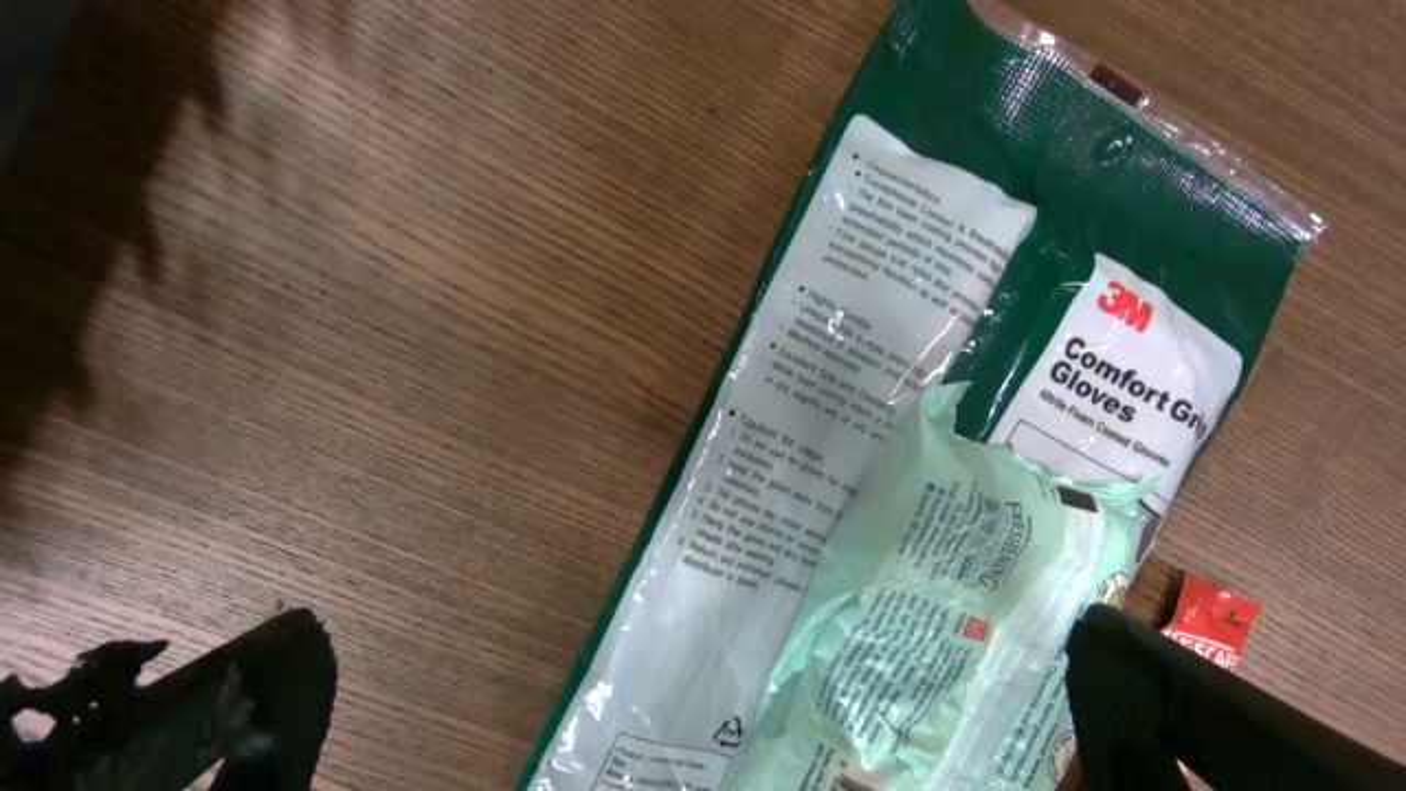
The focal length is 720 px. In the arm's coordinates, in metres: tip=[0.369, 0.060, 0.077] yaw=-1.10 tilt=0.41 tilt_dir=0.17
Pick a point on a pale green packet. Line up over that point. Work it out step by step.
Pale green packet: at (974, 550)
Going straight down, the gripper lands at: (658, 507)
Gap right in the picture ≈ 0.064 m
Gap up in the picture ≈ -0.002 m
Picture right, in the arm's axes = (cos(yaw), sin(yaw)) = (cos(-1.10), sin(-1.10)) = (0.454, -0.891)
Picture up, in the arm's axes = (-sin(yaw), cos(yaw)) = (0.891, 0.454)
Move = gap right × picture right + gap up × picture up = 0.064 × (0.454, -0.891) + (-0.002) × (0.891, 0.454) = (0.027, -0.058) m
New position = tip + move = (0.369, 0.060) + (0.027, -0.058) = (0.396, 0.002) m
Length of the move = √(0.027² + (-0.058)²) = 0.064 m
Lined up already (within 0.02 m)? 0.064 ≥ 0.02, so no
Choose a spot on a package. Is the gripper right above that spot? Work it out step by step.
Package: at (994, 174)
Going straight down, the gripper lands at: (658, 507)
Gap right in the picture ≈ 0.084 m
Gap up in the picture ≈ 0.085 m
Picture right, in the arm's axes = (cos(yaw), sin(yaw)) = (cos(-1.10), sin(-1.10)) = (0.454, -0.891)
Picture up, in the arm's axes = (-sin(yaw), cos(yaw)) = (0.891, 0.454)
Move = gap right × picture right + gap up × picture up = 0.084 × (0.454, -0.891) + 0.085 × (0.891, 0.454) = (0.114, -0.036) m
New position = tip + move = (0.369, 0.060) + (0.114, -0.036) = (0.483, 0.024) m
Length of the move = √(0.114² + (-0.036)²) = 0.120 m
Lined up (within 0.02 m)? 0.120 ≥ 0.02, so no
